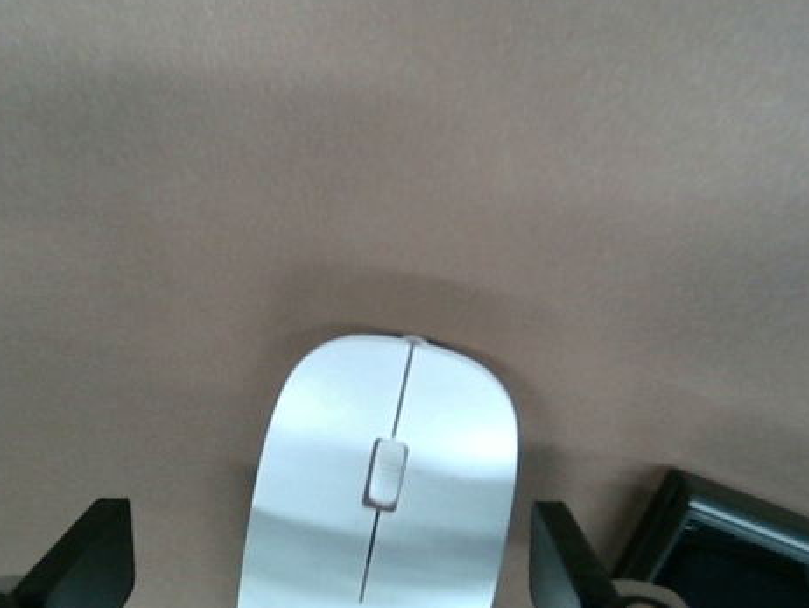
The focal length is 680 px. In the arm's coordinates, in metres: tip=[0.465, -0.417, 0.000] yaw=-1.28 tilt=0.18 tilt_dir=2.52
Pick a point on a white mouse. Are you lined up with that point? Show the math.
White mouse: at (380, 521)
Going straight down, the gripper lands at: (332, 548)
Error right in the picture ≈ 0.014 m
Error up in the picture ≈ 0.018 m
Picture right, in the arm's axes = (cos(yaw), sin(yaw)) = (cos(-1.28), sin(-1.28)) = (0.287, -0.958)
Picture up, in the arm's axes = (-sin(yaw), cos(yaw)) = (0.958, 0.287)
Move = error right × picture right + error up × picture up = 0.014 × (0.287, -0.958) + 0.018 × (0.958, 0.287) = (0.021, -0.008) m
Target = tip + move = (0.465, -0.417) + (0.021, -0.008) = (0.486, -0.425) m
Length of the move = √(0.021² + (-0.008)²) = 0.022 m
Lined up (within 0.02 m)? 0.022 ≥ 0.02, so no
